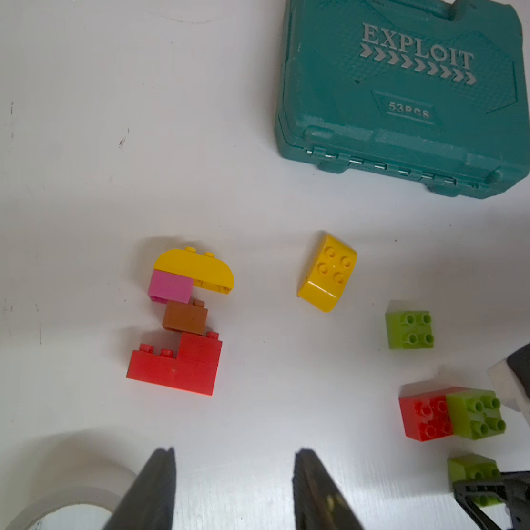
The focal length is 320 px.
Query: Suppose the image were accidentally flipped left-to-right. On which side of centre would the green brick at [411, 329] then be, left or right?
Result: left
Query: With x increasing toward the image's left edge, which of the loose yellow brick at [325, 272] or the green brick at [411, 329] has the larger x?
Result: the loose yellow brick
